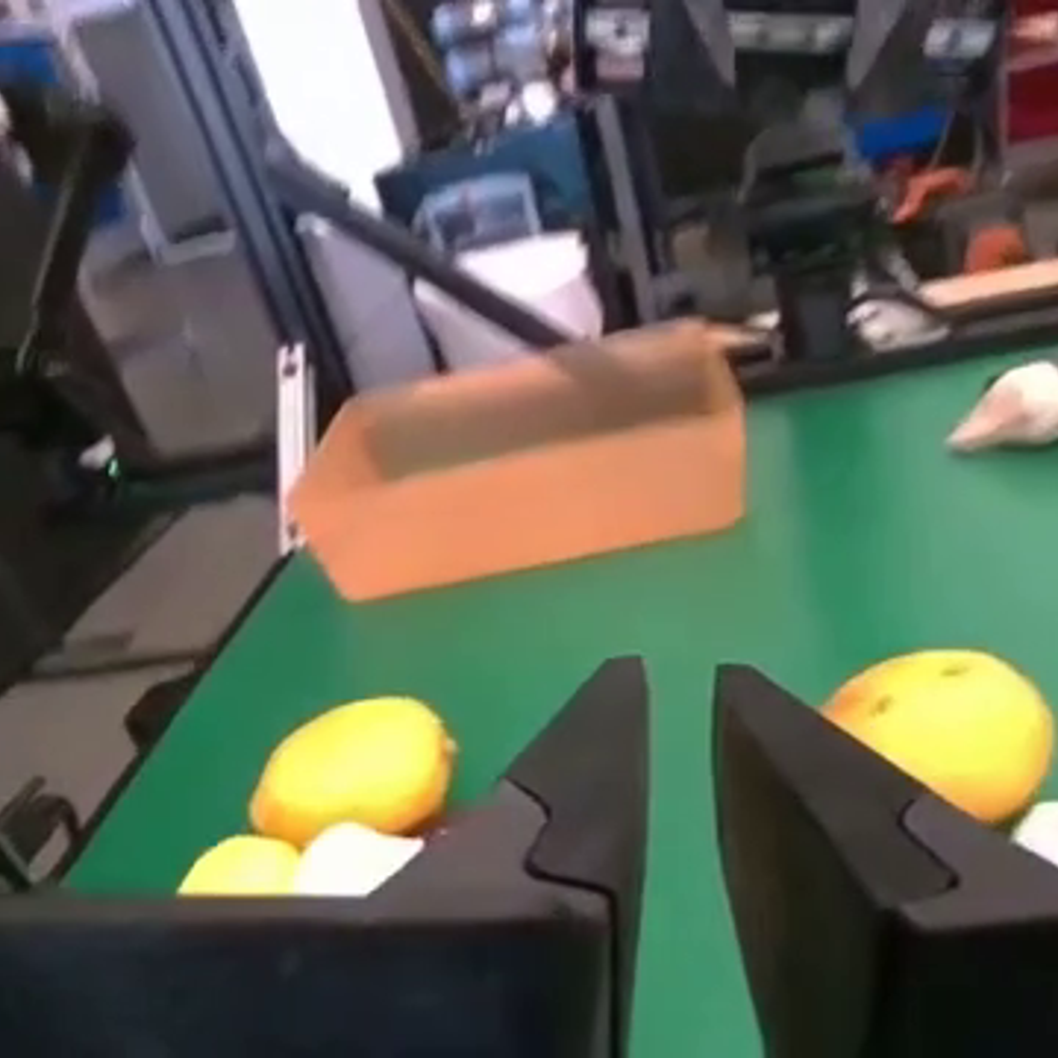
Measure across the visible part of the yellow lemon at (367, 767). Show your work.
True size: about 7.0 cm
Edges: (258, 780), (451, 758)
Apparent size = sqrt((451 - 258)^2 + (780 - 758)^2) = 194 px
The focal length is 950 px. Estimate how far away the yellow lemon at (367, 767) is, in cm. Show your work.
Depth = focal length * true size / apparent size = 950 * 7.0 / 194 = 34.3 cm
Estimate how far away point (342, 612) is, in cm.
53.6
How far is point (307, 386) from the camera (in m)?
0.692
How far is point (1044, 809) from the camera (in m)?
0.280
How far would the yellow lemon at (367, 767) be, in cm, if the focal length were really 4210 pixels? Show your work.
Depth = focal length * true size / apparent size = 4210 * 7.0 / 194 = 151.9 cm
